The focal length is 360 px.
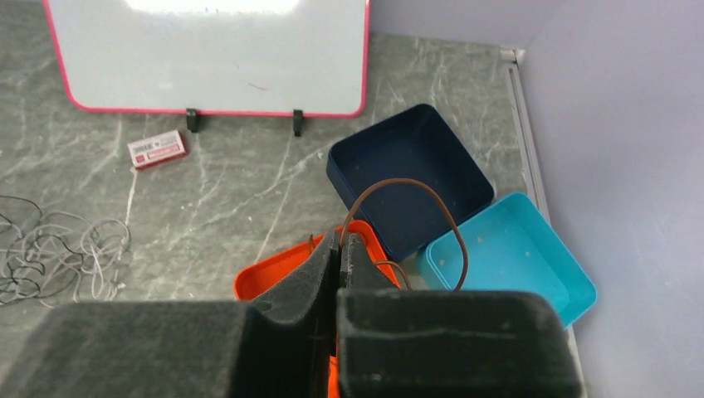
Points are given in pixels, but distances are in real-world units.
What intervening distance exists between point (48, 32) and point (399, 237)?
0.630 meters

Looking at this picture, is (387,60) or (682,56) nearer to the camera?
(682,56)

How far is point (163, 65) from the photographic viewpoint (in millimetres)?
495

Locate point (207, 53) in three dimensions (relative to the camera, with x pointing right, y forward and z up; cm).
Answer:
(-20.7, 49.3, 19.8)

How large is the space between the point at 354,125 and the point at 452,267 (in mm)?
267

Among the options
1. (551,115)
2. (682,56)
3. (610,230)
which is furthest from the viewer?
(551,115)

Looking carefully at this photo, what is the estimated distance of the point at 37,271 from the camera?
44.3cm

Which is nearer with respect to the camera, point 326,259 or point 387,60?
point 326,259

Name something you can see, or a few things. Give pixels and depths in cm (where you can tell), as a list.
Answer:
- orange tray (266, 278)
- teal bin (507, 258): 53.9 cm
- thin brown cable (399, 182)

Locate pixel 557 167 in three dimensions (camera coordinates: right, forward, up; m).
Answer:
(0.335, 0.604, 0.051)

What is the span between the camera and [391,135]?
0.570m

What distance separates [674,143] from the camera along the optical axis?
41.1 cm

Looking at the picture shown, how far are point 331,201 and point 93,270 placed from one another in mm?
319

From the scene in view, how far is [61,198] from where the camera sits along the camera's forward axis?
47.6 centimetres

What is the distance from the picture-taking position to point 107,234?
0.470m

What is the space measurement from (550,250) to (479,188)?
13.9cm

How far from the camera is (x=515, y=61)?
703 millimetres

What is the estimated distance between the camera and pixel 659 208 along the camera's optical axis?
42.7 centimetres
